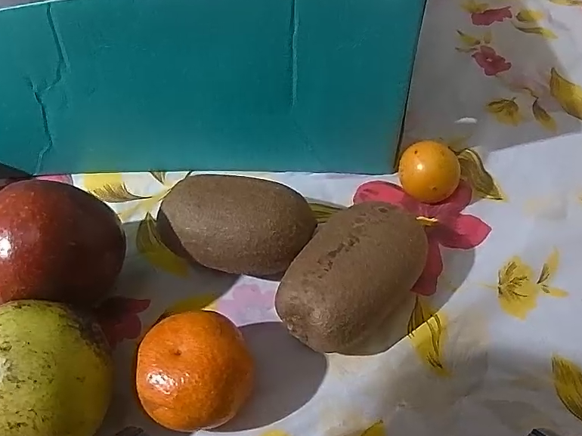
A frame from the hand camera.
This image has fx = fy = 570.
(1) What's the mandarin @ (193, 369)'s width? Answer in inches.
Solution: 1.7 inches
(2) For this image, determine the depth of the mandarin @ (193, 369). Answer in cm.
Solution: 18.6 centimetres
